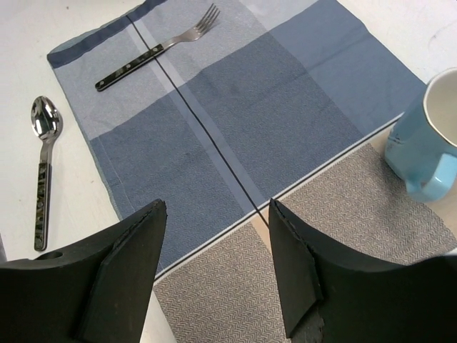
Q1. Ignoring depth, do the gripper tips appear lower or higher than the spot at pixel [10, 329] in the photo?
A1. higher

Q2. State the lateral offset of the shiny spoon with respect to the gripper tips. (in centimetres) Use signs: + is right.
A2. -25.0

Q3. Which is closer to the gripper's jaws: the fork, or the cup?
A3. cup

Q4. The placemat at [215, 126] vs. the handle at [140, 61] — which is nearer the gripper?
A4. placemat

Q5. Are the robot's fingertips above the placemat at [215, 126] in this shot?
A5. no

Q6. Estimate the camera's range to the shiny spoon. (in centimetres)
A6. 38.8

